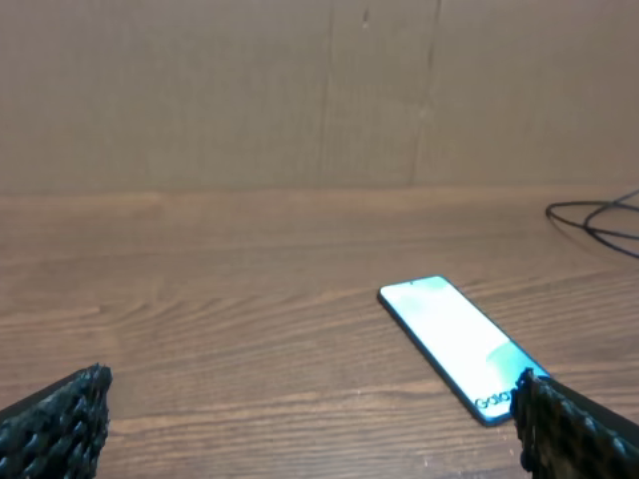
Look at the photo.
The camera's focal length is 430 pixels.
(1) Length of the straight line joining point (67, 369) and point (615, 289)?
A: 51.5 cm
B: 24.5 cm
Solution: A
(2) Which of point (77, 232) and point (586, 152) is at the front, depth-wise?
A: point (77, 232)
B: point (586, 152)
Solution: A
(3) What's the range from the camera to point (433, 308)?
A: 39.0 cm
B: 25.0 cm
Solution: A
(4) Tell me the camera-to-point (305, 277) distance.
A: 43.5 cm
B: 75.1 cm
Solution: A
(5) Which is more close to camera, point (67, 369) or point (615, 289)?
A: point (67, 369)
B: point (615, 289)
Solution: A
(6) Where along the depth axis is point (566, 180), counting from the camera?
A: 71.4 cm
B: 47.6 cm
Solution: A
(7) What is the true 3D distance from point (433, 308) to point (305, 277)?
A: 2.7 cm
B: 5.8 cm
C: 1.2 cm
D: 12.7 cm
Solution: D
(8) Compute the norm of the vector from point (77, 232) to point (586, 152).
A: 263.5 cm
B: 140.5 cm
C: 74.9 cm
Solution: C
